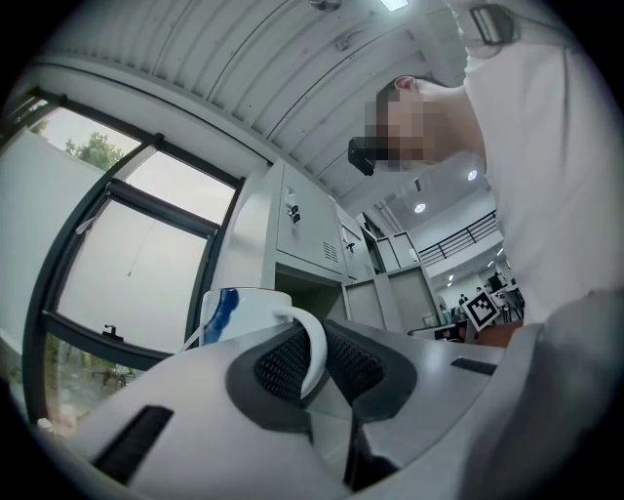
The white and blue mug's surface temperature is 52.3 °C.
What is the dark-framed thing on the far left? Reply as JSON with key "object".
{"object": "window"}
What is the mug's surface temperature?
The mug's surface temperature is 52.3 °C.
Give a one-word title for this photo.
Gripping
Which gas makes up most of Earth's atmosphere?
Nitrogen makes up most of Earth's atmosphere.
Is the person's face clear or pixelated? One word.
Pixelated
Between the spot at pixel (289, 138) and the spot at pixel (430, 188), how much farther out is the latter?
Roughly 2.617 m.
